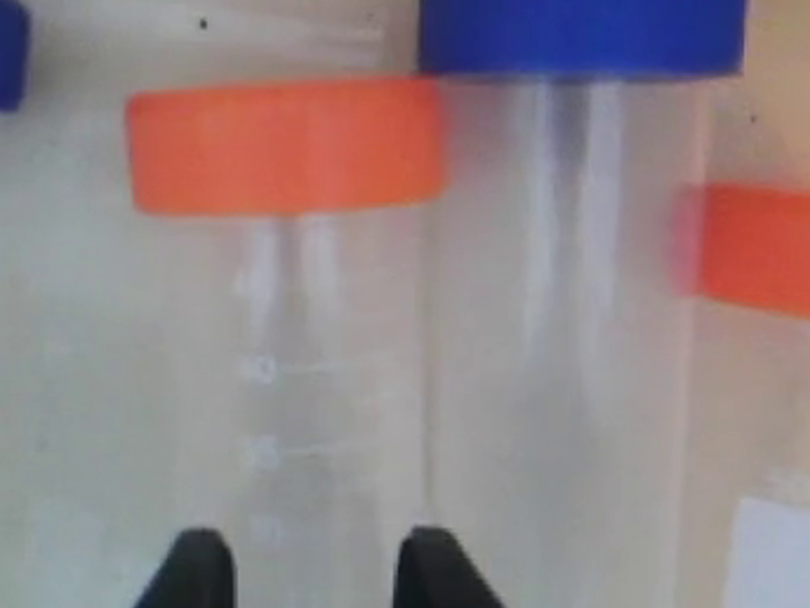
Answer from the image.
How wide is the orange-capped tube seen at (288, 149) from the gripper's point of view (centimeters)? Roughly 1.3 cm
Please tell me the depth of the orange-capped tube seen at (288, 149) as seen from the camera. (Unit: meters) Roughly 0.116 m
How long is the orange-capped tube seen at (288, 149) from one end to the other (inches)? Roughly 1.4 in
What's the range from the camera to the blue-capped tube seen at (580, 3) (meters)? Roughly 0.111 m
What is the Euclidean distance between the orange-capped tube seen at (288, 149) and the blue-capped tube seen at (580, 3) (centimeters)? Roughly 3.1 cm
